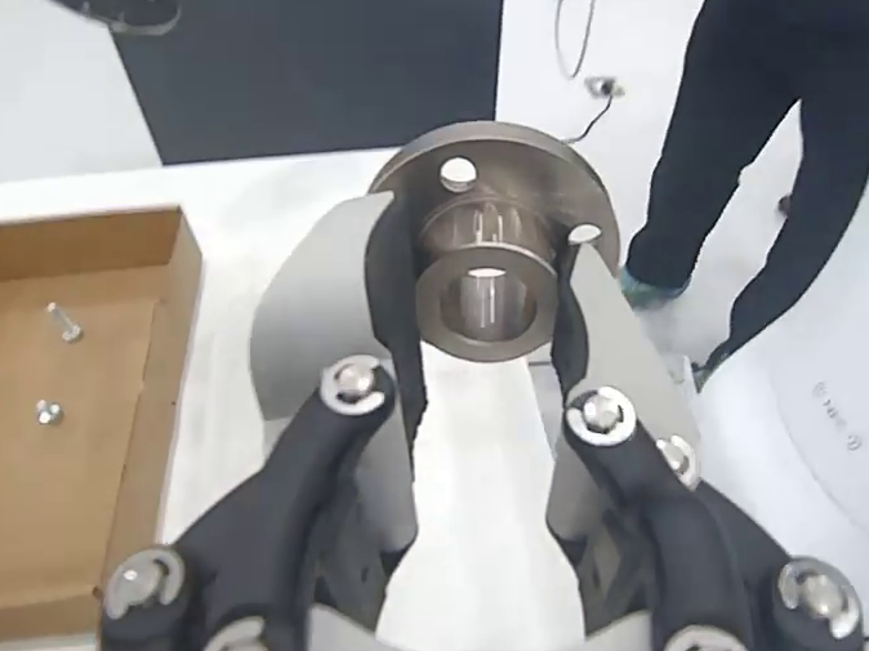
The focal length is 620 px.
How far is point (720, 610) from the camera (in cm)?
6.6
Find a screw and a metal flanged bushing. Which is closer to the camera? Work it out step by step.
Screw: pixel (810, 588), depth ≈ 7.2 cm
Metal flanged bushing: pixel (494, 200), depth ≈ 12.8 cm
Compare the depths: 7.2 < 12.8
Answer: screw
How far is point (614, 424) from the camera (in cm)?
8.8
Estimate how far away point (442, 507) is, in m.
0.43
